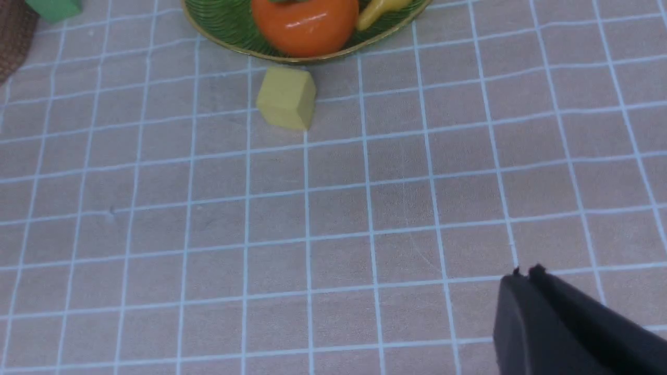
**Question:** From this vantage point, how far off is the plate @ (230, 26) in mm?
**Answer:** 424

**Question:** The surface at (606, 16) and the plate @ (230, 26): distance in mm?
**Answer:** 314

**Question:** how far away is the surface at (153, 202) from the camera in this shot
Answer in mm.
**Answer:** 387

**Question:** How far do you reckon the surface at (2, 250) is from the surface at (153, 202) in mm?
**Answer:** 136

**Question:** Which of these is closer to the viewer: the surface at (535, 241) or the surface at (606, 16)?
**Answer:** surface at (535, 241)

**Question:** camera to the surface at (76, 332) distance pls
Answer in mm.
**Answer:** 360

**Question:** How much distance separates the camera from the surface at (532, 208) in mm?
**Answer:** 334

